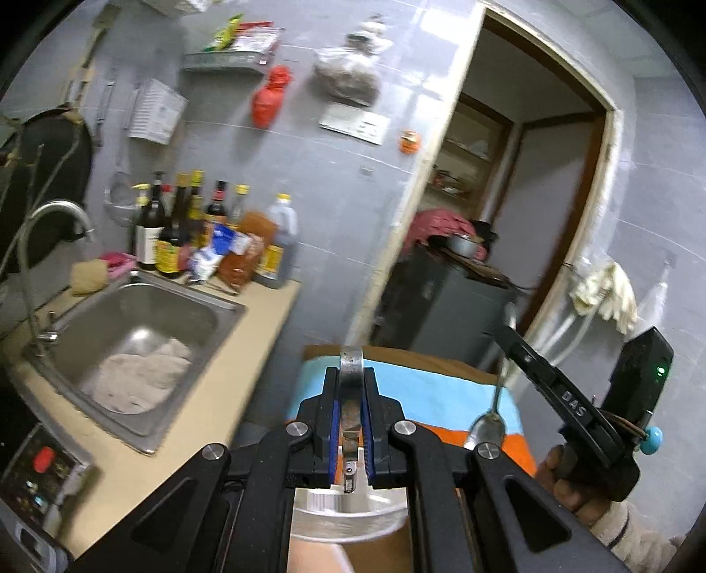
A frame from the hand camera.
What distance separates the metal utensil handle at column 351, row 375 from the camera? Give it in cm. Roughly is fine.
about 10 cm

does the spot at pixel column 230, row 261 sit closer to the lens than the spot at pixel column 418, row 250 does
yep

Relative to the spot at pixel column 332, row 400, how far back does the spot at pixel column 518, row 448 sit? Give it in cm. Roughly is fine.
about 36 cm

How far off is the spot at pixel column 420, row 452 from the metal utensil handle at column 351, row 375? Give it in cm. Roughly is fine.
about 4 cm

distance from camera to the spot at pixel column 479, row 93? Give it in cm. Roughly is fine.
about 139 cm

